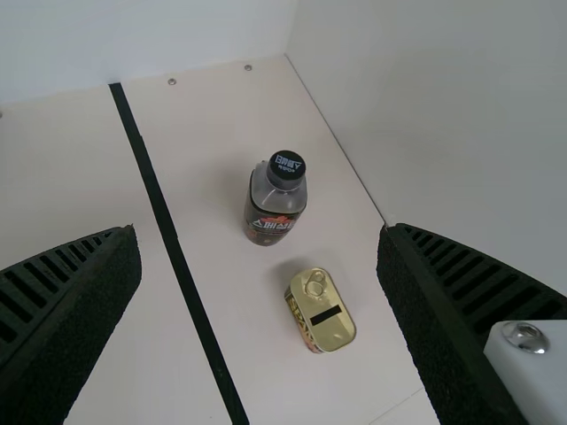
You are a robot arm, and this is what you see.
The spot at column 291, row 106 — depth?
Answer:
About 61.6 cm.
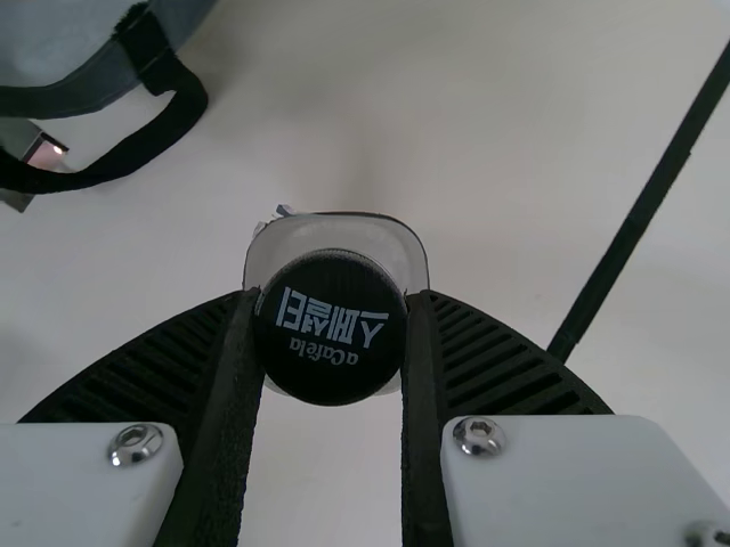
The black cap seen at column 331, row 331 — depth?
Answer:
About 10.7 cm.
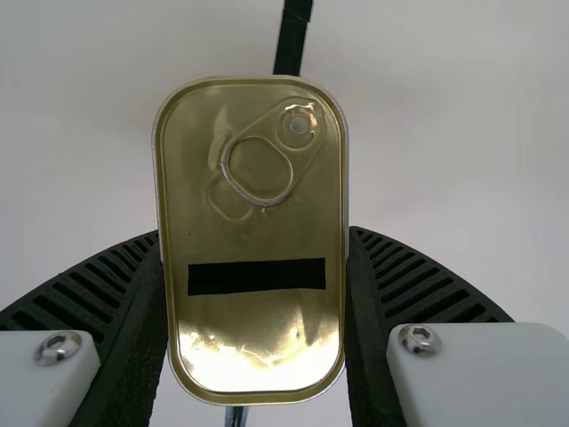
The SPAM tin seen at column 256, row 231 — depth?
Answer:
About 10.3 cm.
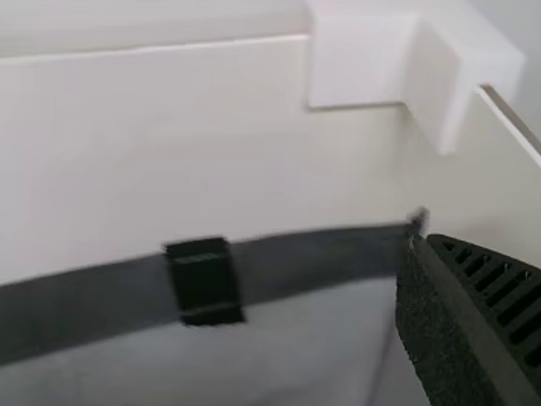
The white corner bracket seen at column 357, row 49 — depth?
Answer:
About 37.5 cm.
